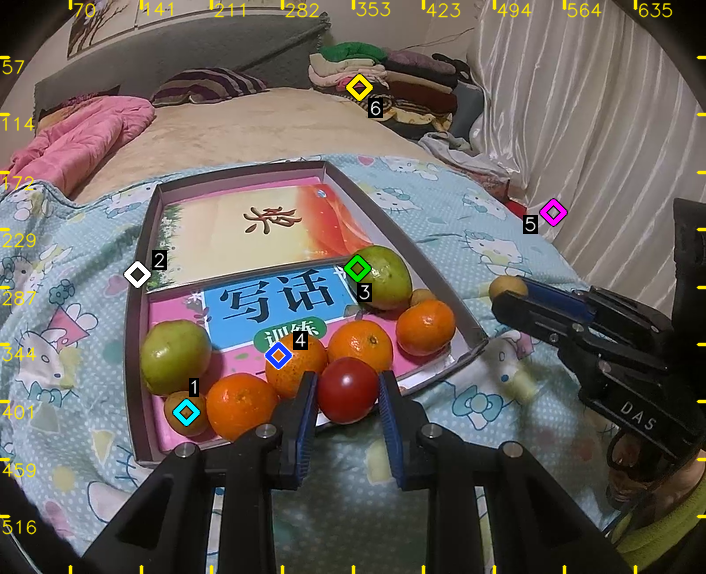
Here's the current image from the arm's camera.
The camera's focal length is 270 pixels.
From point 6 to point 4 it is 1567 millimetres.
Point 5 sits 1025 millimetres from the camera.
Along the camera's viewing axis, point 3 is 194 millimetres out.
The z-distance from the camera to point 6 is 1108 millimetres.
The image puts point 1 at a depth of 113 millimetres.
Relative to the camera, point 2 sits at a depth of 160 millimetres.
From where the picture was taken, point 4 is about 135 millimetres away.
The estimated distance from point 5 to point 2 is 1547 millimetres.
